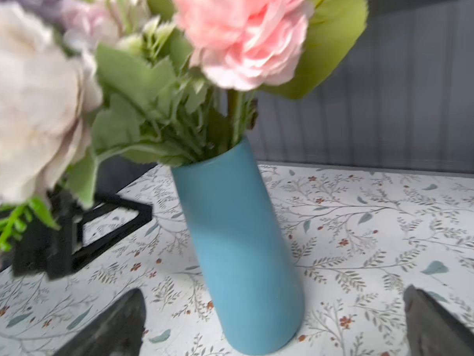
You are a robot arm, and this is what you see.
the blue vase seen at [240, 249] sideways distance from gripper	Left: 0.031 m.
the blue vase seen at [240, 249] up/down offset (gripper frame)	Down: 0.092 m.
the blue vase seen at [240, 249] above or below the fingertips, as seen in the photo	Above.
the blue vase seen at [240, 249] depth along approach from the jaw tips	0.114 m.
